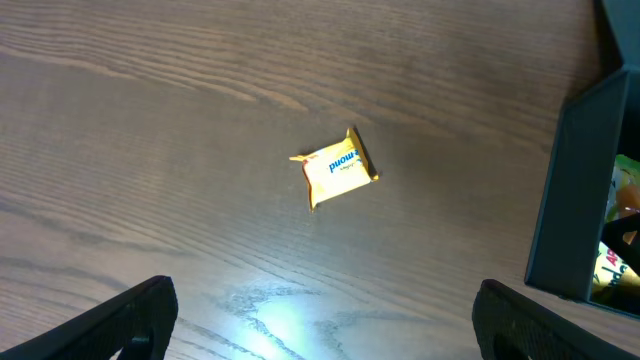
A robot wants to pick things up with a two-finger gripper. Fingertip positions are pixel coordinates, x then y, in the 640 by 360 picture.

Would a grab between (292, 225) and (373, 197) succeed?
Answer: No

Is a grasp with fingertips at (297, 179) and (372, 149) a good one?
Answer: Yes

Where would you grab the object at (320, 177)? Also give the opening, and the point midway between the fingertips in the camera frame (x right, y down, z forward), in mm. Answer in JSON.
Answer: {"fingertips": [[321, 145], [349, 204]], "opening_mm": 69, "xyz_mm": [13, -6, 336]}

